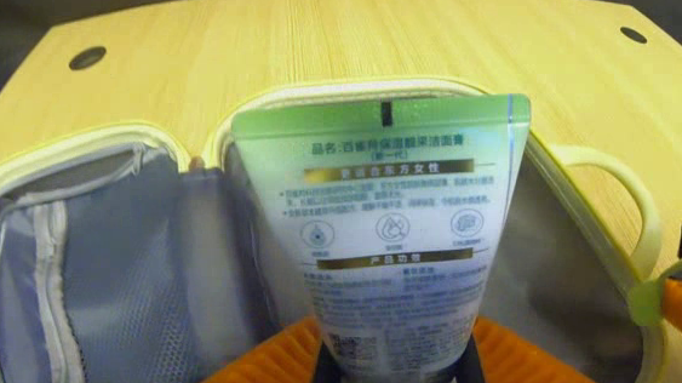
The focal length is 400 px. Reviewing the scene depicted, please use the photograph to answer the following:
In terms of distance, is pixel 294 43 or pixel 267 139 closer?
pixel 267 139

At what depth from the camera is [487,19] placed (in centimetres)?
49.5

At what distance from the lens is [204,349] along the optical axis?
190mm

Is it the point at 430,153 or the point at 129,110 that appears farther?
the point at 129,110

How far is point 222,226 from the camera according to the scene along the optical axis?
21.9cm

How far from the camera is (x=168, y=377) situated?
0.605ft

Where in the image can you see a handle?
(625,184)

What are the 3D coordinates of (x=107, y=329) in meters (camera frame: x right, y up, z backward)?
(-0.152, -0.103, -0.201)

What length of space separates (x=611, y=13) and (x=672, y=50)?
15.2cm

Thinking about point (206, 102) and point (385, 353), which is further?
point (206, 102)

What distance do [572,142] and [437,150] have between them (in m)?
0.365

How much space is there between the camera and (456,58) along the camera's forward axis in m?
0.443

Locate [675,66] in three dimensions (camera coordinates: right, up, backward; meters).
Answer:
(0.580, 0.236, -0.456)

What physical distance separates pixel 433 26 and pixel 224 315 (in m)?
0.483

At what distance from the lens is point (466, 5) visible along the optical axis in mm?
519

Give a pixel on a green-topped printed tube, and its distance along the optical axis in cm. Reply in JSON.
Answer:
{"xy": [383, 227], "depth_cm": 7.5}

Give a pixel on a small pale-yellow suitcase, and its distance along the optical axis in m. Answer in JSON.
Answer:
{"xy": [92, 132], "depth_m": 0.259}

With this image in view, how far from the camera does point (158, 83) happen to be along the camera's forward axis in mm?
405

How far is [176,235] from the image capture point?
0.764ft

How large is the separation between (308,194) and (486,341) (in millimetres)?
95
